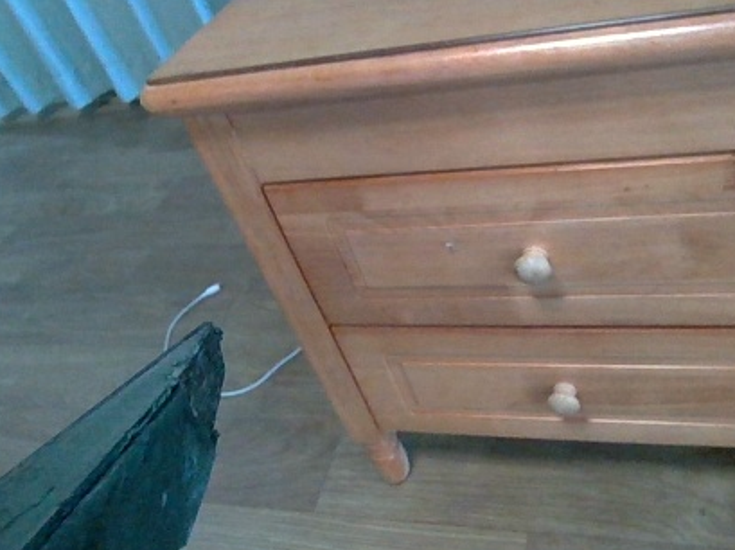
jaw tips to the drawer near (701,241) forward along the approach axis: 301 millimetres
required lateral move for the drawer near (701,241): right
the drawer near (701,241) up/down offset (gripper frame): 194 millimetres down
